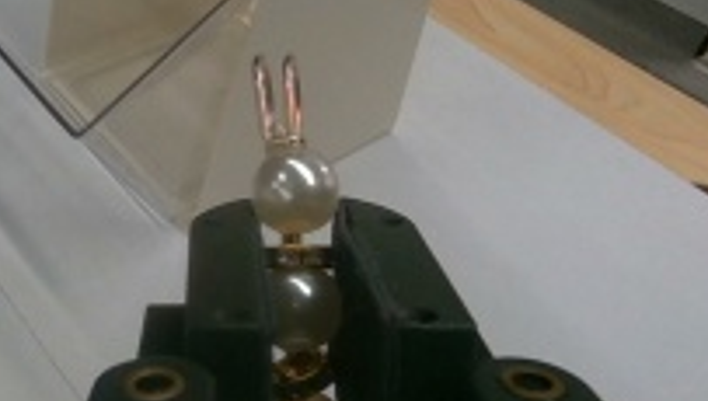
Prompt: Is pixel (207, 22) nearer than 0.4 m to the camera or not? Reply YES or NO.
Response: YES

Prompt: Need to know if pixel (360, 29) is further from the camera than pixel (395, 326). Reply YES or NO.
Response: YES

Prompt: How far do you reckon pixel (207, 22) is from pixel (483, 263)?
Response: Straight line: 0.16 m.

Prompt: Order pixel (483, 263) and pixel (336, 1) by distance to the camera: which is closest?
Response: Looks like pixel (336, 1).

Prompt: Need depth of pixel (284, 155) from the camera.
Response: About 0.09 m from the camera.

Prompt: how about pixel (301, 71), is it farther than 0.64 m from the camera
Reply YES or NO.
Response: NO

